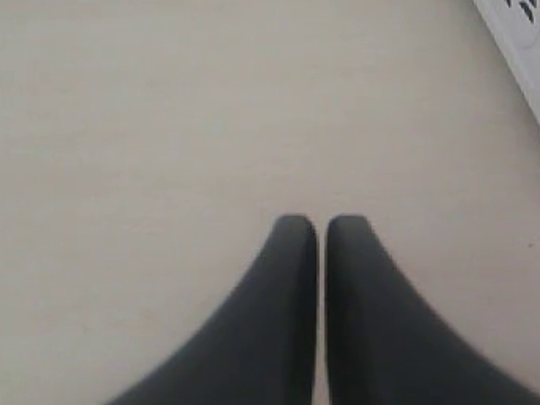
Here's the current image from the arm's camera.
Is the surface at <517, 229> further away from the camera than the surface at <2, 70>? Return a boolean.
False

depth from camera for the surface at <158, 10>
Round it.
Around 58 centimeters

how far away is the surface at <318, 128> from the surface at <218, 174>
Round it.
Around 7 centimeters

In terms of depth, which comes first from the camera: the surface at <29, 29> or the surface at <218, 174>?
The surface at <218, 174>

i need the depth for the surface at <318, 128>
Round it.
Around 46 centimeters

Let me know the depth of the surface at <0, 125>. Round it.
Around 48 centimeters

